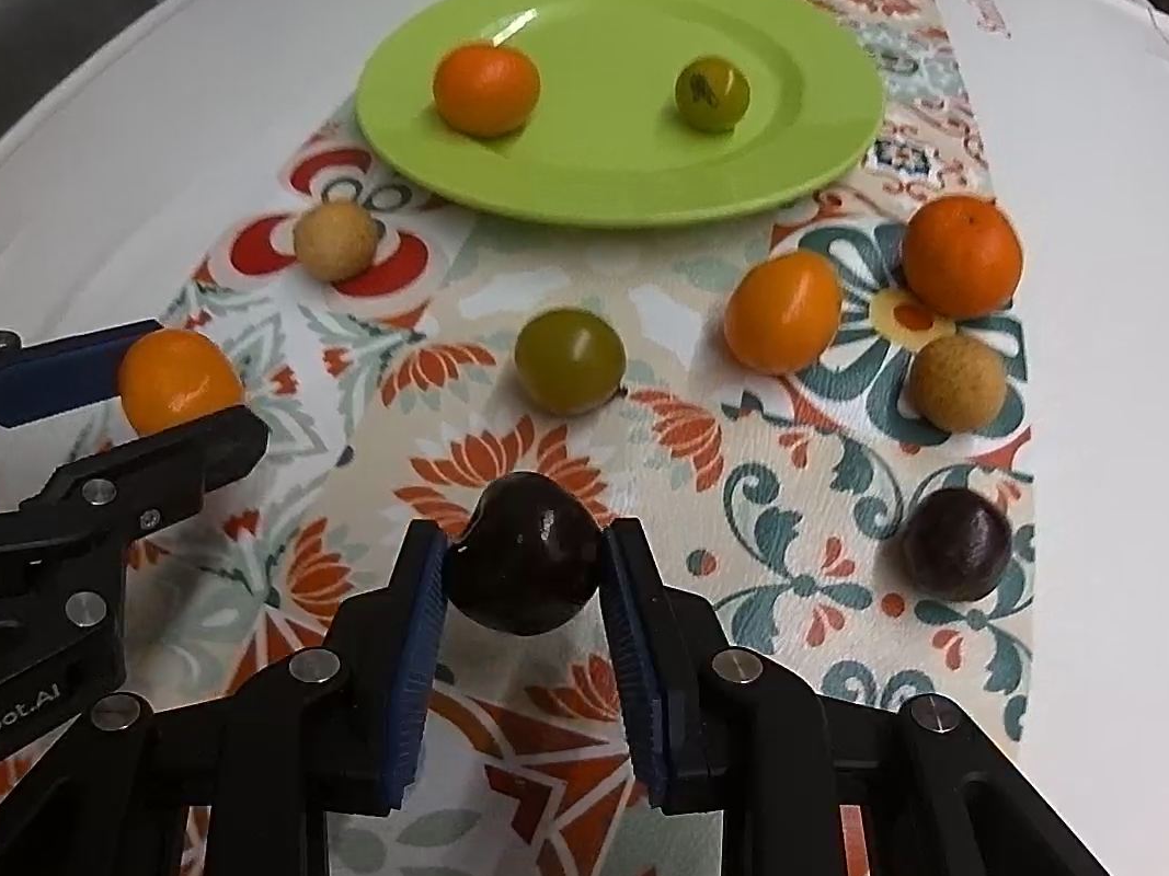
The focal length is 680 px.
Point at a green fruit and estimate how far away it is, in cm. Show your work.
Pixel: (570, 360)
Endpoints: (518, 379), (622, 341)
Apparent size = √((622 − 518)² + (379 − 341)²) = 111 px
Physical size ≈ 2.8 cm
Depth = focal length × physical size ÷ apparent size = 680 × 2.8 ÷ 111 = 17.2 cm
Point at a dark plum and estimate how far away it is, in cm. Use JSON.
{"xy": [528, 554], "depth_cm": 11.0}
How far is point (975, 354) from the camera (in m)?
0.151
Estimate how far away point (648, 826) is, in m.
0.117
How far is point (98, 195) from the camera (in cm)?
28.6
